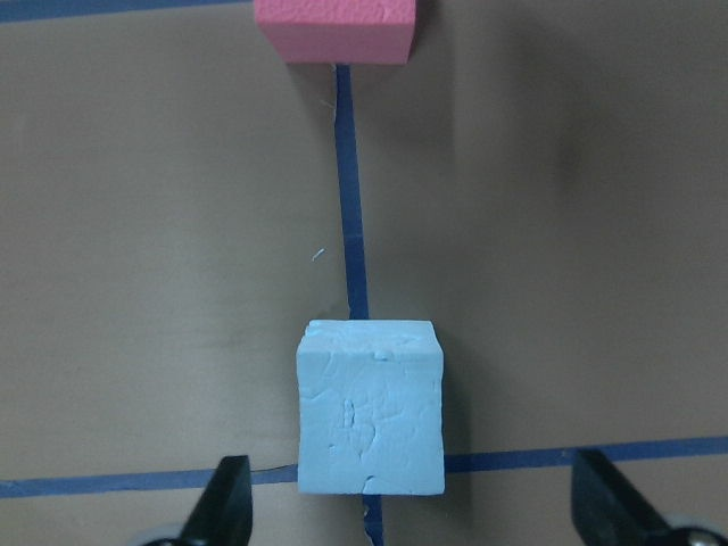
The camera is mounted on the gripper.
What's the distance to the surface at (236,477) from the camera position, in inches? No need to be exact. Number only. 5
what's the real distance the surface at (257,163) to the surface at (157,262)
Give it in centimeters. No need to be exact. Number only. 7
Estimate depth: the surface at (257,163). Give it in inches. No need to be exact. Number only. 10
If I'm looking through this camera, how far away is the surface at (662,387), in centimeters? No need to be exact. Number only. 27
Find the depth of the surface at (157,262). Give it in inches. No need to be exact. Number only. 10
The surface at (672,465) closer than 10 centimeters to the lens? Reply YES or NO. NO
